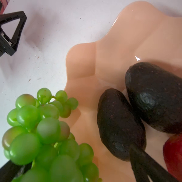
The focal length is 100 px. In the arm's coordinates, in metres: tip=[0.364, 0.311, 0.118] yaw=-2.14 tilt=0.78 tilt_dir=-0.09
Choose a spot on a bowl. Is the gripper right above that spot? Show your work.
Bowl: pixel (113, 47)
Where the gripper would land: (97, 135)
Offset right in the image: about 0.030 m
Offset up in the image: about 0.120 m
Image right, in the arm's axes = (cos(yaw), sin(yaw)) = (cos(-2.14), sin(-2.14)) = (-0.539, -0.842)
Image up, in the arm's axes = (-sin(yaw), cos(yaw)) = (0.842, -0.539)
Move = offset right * image right + offset up * image up = 0.030 * (-0.539, -0.842) + 0.120 * (0.842, -0.539) = (0.085, -0.090) m
Target = tip + move = (0.364, 0.311) + (0.085, -0.090) = (0.449, 0.221) m
Distance to move = sqrt(0.085^2 + (-0.090)^2) = 0.124 m
Lined up (within 0.02 m)? 0.124 >= 0.02, so no
